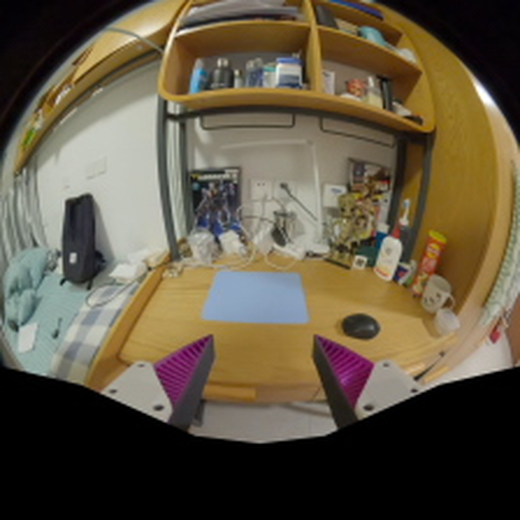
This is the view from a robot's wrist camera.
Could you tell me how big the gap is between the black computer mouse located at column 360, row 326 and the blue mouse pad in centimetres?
8.7 cm

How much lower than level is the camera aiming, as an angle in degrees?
31 degrees

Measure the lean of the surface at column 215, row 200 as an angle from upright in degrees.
0 degrees

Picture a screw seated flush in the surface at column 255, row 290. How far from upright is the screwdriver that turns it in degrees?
0 degrees

